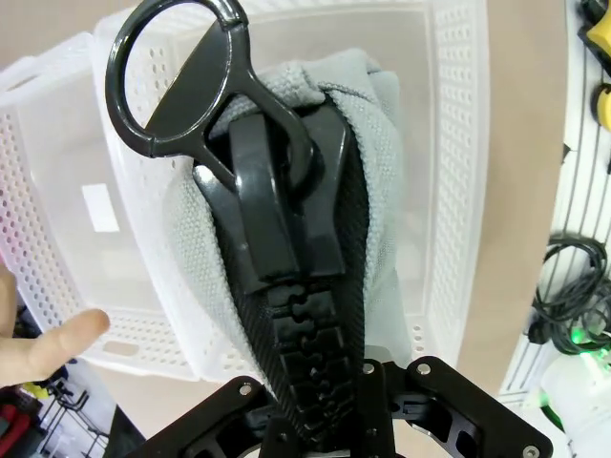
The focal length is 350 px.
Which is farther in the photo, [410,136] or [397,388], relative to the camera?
[410,136]

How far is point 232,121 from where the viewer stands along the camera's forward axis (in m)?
0.07

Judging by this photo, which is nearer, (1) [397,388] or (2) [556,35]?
(1) [397,388]

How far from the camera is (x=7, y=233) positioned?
0.27 meters

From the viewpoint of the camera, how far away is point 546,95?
7.91 inches

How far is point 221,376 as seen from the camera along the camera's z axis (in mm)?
282

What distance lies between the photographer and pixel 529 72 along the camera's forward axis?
19.6cm

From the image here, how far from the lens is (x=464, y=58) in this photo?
156 millimetres

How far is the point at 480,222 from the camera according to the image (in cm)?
18.0

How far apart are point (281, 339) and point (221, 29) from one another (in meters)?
0.07

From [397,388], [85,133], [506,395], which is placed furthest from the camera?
[506,395]

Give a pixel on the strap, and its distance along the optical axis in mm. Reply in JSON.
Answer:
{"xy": [286, 248], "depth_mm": 67}

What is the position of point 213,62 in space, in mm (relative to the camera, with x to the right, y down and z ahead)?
(-20, -38, 68)

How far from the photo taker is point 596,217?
0.36 metres

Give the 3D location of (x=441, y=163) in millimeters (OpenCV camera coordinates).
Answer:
(96, -51, 231)

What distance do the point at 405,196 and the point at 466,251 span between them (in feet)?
0.24

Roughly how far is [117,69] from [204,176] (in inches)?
1.40

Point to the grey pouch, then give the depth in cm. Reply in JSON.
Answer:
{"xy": [383, 191], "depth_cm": 8.0}

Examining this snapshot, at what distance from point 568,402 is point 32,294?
79.6cm
